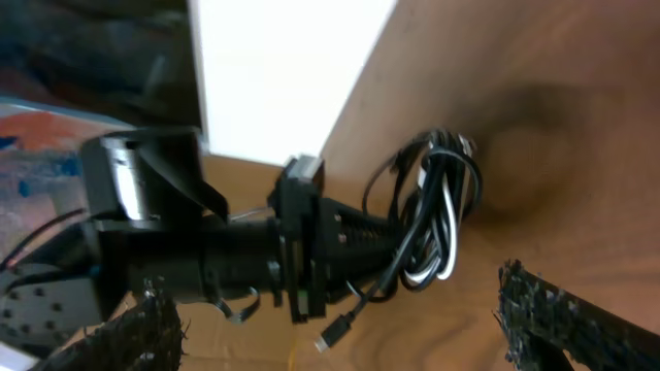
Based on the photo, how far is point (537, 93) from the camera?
0.241 m

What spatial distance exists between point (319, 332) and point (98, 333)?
68.4cm

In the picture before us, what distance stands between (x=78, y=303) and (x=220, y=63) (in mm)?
673

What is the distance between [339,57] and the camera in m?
0.715

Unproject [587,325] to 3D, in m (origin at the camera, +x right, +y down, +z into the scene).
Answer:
(0.049, 0.026, 0.062)

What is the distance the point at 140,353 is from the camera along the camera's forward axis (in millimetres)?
81

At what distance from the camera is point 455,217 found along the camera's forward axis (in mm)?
172

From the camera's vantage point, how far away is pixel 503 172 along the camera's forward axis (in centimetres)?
26.1

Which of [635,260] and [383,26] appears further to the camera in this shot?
[383,26]

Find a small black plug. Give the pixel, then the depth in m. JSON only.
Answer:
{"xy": [332, 333], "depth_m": 0.210}

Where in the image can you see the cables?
(446,206)

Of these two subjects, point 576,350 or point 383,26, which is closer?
point 576,350

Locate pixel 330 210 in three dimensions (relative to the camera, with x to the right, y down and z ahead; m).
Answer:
(0.003, 0.020, 0.247)

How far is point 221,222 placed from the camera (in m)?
0.235

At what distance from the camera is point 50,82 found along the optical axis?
3.274 ft

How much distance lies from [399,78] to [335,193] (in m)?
0.329

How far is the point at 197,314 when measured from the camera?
0.904 m

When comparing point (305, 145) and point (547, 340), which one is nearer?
point (547, 340)
